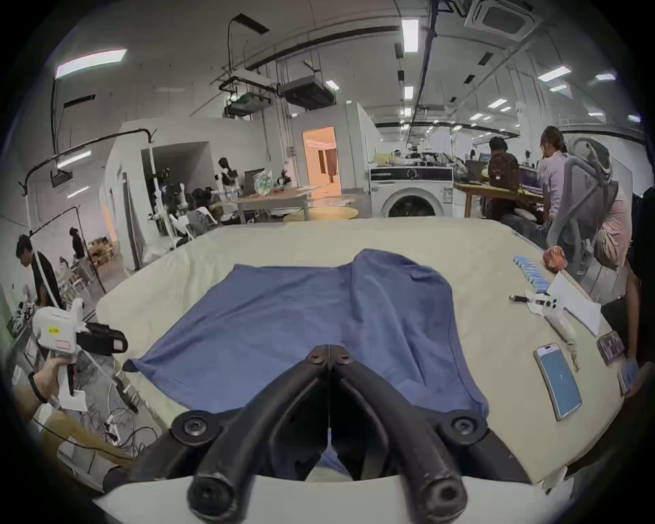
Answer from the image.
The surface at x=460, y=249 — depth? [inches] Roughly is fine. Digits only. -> 22
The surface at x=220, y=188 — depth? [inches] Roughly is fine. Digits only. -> 130
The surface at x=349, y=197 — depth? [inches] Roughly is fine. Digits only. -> 215
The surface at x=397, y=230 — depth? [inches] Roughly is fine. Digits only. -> 32
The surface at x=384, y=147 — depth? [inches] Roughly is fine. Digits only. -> 257
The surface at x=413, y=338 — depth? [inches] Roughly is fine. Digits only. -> 11
